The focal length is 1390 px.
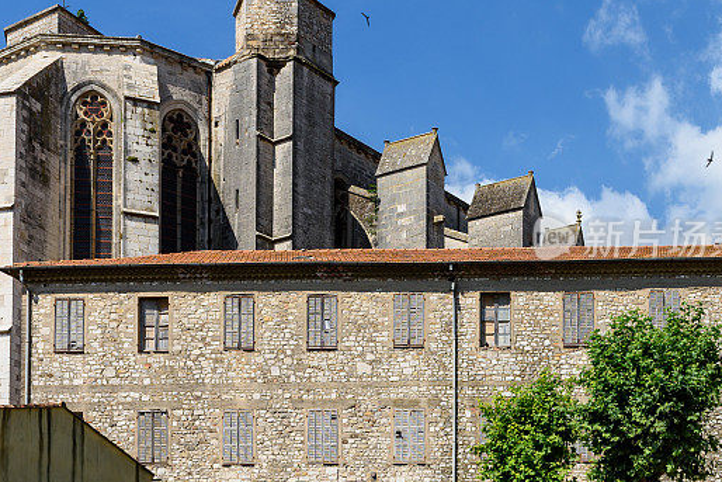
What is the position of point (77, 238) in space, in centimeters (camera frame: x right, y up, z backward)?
(-900, 9, -4368)

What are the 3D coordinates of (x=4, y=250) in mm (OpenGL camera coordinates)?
(-10522, -291, -40469)

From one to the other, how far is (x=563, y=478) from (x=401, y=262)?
24.0 ft

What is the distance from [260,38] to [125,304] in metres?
14.2

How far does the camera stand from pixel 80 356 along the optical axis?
115ft

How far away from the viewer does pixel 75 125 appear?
145 ft

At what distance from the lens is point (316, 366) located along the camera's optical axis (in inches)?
1376

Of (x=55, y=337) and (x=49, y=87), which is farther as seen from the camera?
(x=49, y=87)

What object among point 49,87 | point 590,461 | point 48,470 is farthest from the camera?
point 49,87

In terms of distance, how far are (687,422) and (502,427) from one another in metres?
4.04

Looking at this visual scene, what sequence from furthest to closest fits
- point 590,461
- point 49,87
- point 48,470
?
point 49,87 > point 590,461 > point 48,470

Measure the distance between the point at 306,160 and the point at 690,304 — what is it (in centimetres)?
1469

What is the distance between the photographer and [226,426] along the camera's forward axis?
34658 millimetres

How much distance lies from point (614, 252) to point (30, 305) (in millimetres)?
15105

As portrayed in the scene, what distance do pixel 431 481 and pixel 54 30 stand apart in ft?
74.2

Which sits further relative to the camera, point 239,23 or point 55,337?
point 239,23

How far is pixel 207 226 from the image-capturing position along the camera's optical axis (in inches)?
1807

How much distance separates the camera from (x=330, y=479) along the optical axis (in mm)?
34340

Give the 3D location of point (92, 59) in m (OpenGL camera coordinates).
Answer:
(-8.76, 5.91, -44.75)

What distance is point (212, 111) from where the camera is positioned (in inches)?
1840

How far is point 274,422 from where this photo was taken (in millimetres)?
34663

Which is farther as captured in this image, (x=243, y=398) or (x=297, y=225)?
(x=297, y=225)

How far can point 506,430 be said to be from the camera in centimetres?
3139
